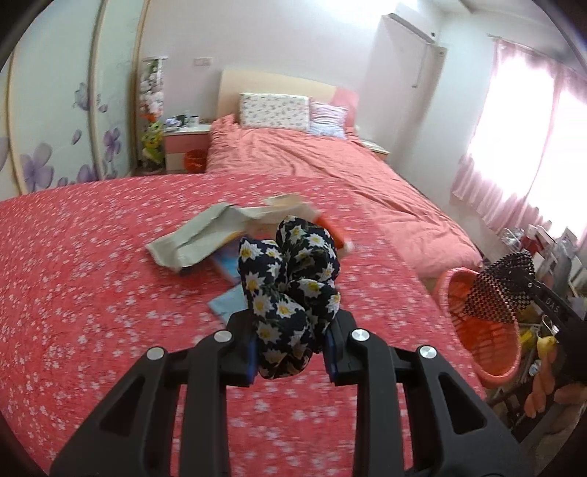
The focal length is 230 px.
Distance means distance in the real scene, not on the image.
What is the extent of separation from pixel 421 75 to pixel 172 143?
311.0 centimetres

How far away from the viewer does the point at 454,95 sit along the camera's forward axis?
6.035 ft

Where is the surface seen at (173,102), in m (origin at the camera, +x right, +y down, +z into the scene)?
(-1.118, -1.301, 1.616)

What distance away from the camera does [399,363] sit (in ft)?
0.211

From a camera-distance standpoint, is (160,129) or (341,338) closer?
(341,338)

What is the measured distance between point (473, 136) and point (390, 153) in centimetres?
124.8

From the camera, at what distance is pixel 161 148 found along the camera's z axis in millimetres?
1727

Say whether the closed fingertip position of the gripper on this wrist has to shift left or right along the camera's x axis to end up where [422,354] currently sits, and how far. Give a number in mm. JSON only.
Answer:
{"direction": "right", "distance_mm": 45}

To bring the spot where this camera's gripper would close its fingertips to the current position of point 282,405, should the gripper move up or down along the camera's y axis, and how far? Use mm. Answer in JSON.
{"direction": "down", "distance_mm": 114}

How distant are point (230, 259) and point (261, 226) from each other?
0.056 meters

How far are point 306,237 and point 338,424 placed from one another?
0.603ft

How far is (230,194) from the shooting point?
412mm

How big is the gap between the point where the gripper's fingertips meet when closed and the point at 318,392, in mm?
124

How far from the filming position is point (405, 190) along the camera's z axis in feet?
4.504

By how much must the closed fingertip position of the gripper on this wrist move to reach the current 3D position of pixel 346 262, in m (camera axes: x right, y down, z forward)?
(0.080, -0.001, 0.200)

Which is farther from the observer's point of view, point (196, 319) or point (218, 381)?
point (196, 319)

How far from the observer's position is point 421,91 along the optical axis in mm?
2214

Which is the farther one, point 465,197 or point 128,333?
point 465,197

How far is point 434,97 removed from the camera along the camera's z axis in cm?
212.9

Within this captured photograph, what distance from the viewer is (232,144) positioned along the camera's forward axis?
1338mm

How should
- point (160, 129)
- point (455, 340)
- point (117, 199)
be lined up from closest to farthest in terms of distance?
point (455, 340)
point (117, 199)
point (160, 129)

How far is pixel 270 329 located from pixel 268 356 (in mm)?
13

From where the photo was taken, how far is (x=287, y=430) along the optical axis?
0.145 m

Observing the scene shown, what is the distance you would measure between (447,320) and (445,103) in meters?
3.091

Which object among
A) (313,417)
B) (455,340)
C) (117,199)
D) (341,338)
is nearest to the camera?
(341,338)

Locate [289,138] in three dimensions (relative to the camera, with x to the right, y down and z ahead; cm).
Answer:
(-2.4, -83.0, 170.4)

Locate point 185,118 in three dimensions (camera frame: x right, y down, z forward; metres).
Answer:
(-0.982, -1.119, 1.684)
